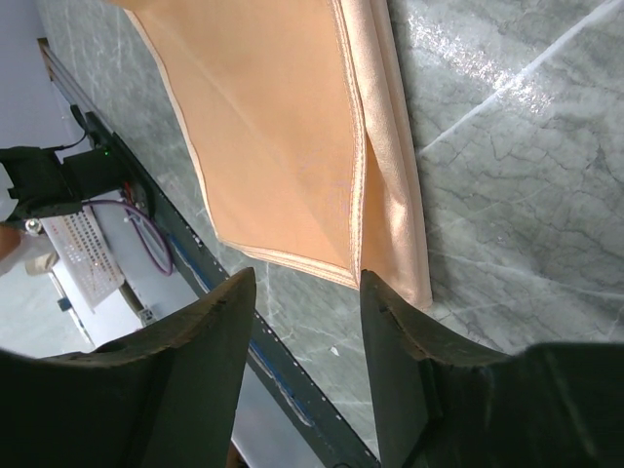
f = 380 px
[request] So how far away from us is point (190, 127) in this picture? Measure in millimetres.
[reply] Close to 330 mm.
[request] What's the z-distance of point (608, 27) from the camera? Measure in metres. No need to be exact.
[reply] About 0.11 m.
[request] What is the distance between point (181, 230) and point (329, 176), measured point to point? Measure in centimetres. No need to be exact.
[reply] I'd say 31 cm.
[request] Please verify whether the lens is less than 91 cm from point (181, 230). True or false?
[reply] True
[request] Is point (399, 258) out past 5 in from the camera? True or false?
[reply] True
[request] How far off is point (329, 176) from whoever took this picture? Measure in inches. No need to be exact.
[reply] That's 8 in.
